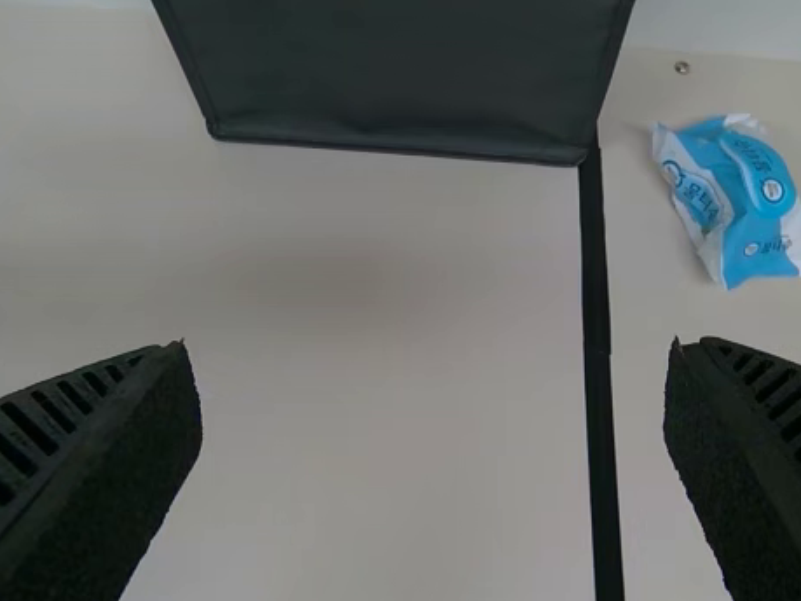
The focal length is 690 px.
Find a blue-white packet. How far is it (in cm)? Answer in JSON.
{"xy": [737, 203], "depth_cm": 46.4}
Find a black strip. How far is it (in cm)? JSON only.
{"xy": [594, 250], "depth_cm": 50.6}
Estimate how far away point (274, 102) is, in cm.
49.2
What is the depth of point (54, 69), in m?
0.540
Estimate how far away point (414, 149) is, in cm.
52.2
